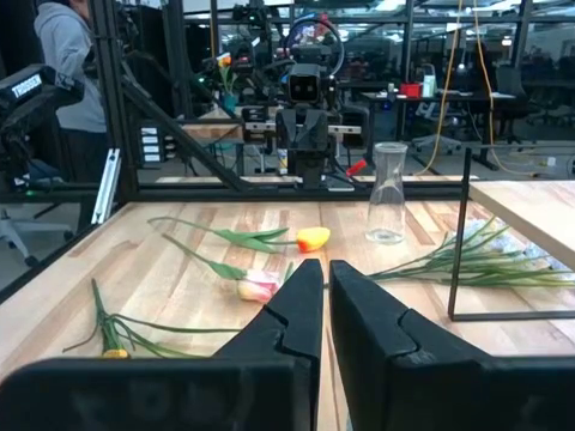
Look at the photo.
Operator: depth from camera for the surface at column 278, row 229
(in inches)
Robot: Somewhere near 24.1 inches.
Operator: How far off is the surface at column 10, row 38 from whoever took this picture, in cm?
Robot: Approximately 318.2 centimeters.
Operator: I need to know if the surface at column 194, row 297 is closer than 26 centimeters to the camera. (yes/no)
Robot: no
